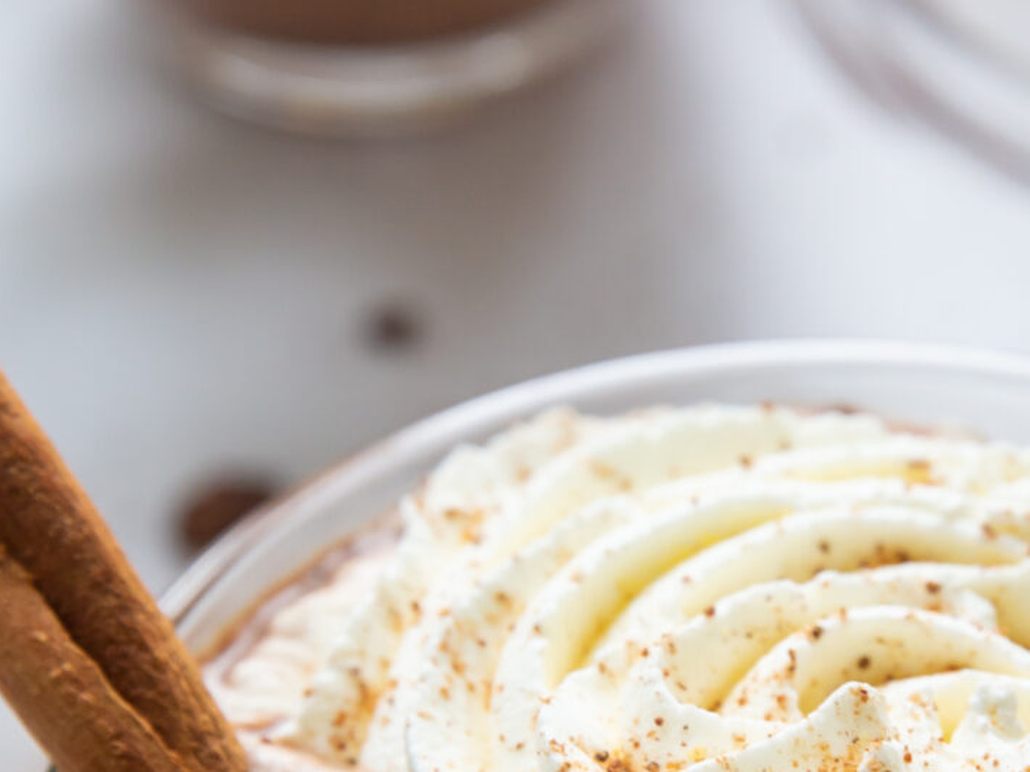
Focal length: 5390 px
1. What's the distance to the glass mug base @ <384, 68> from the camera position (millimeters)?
I'd say 523 millimeters.
